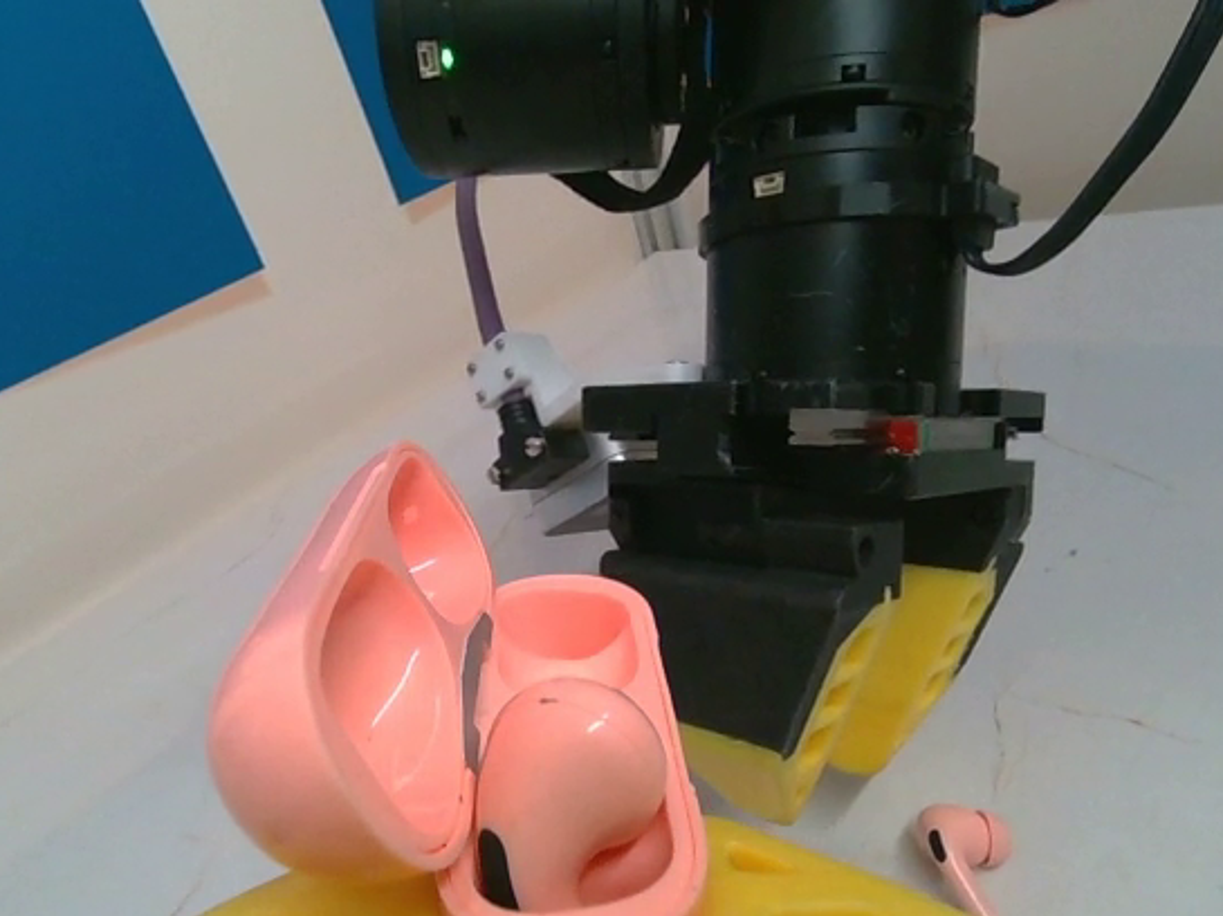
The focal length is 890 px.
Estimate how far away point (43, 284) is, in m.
0.511
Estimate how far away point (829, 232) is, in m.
0.175
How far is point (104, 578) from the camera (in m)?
0.553
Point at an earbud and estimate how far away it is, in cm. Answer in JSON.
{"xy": [571, 791], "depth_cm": 6.9}
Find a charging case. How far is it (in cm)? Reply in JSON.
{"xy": [335, 730], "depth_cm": 5.8}
